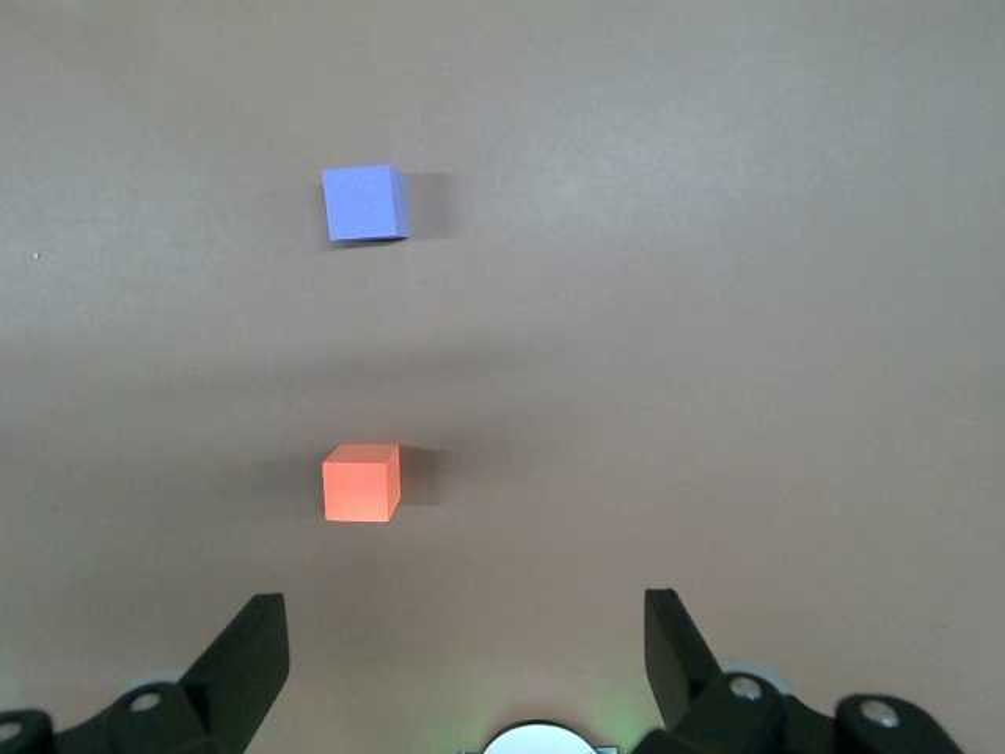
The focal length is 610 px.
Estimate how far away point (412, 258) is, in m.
0.59
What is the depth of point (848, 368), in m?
0.60
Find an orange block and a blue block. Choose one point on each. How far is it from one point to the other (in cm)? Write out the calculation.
Orange block: pixel (361, 475), depth ≈ 58.2 cm
Blue block: pixel (365, 197), depth ≈ 52.7 cm
Gap in the image plane ≈ 25.0 cm
Depth gap = 58.2 - 52.7 = 5.5 cm
Straight-line distance = √(gap in the image plane² + depth gap²) = √(25.0² + 5.5²) = 25.6 cm
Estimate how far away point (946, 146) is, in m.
0.56
